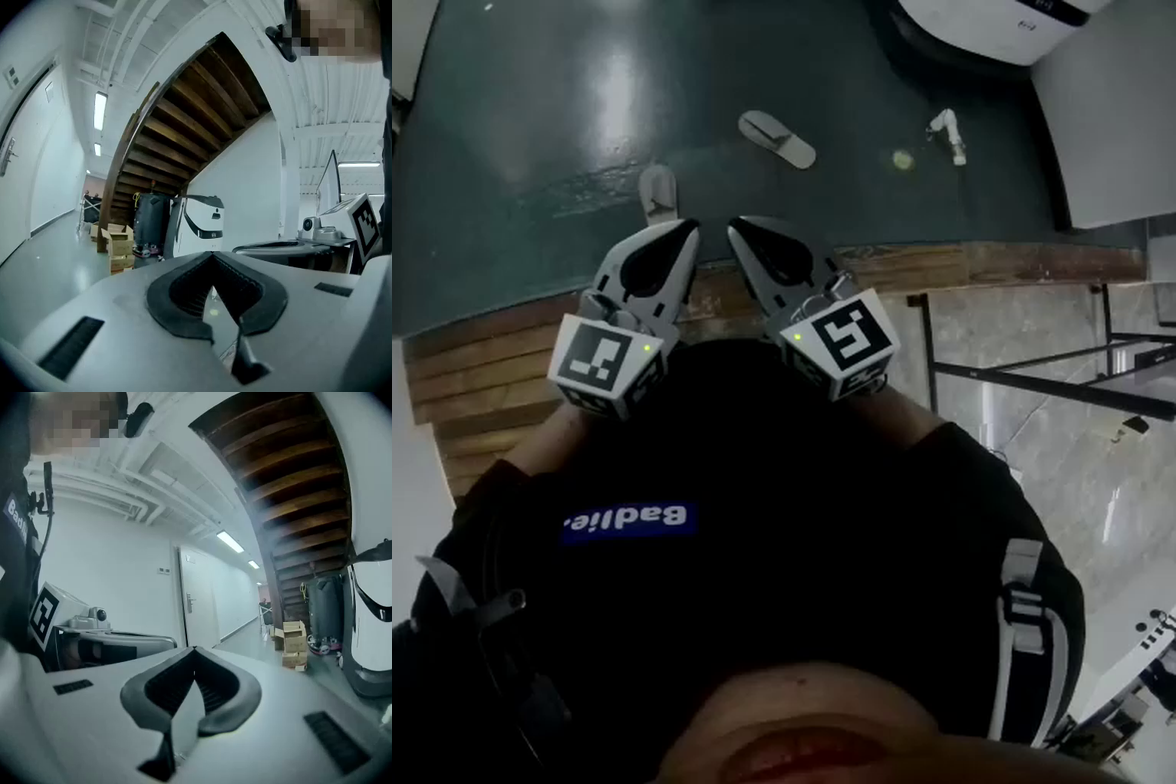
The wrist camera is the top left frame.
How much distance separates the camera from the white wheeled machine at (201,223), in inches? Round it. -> The depth is 51 inches.
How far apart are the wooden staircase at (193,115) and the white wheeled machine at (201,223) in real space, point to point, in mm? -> Just about 1394 millimetres.
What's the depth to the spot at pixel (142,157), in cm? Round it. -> Looks like 165 centimetres.
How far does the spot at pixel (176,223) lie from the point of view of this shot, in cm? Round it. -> Maybe 146 centimetres.
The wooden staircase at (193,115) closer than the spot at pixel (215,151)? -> Yes.
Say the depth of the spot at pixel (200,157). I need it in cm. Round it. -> Estimated at 193 centimetres.
